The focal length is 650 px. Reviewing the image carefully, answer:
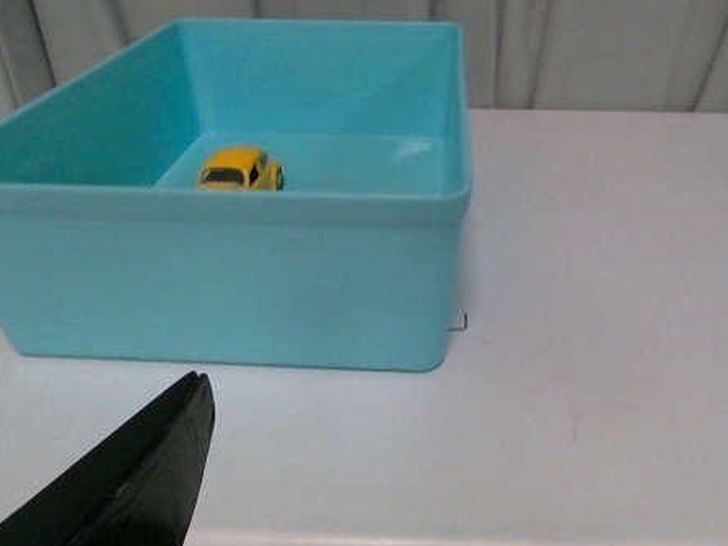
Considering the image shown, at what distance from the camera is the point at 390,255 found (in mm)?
284

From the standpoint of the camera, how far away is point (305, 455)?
0.298m

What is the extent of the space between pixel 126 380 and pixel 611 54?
50.4cm

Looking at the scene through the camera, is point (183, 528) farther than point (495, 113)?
No

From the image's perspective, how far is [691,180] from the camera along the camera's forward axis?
1.725ft

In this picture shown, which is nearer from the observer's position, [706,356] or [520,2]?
[706,356]

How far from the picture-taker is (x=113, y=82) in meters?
0.455

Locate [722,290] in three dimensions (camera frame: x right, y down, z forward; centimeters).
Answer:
(23.0, 1.2, 40.3)

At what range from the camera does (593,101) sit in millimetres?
619

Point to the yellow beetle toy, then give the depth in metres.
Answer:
(241, 171), 0.465 metres

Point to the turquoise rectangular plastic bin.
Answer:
(212, 274)

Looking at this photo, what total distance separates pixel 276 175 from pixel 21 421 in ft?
0.802

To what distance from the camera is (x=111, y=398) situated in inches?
13.10

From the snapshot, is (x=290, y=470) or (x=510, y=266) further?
(x=510, y=266)

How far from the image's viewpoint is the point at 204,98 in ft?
1.934

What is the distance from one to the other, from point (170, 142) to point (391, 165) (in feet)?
0.608

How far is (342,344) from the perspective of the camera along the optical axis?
32.7cm

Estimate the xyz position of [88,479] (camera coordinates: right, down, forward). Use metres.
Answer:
(-0.031, 0.024, 0.077)

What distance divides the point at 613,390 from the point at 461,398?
78 millimetres
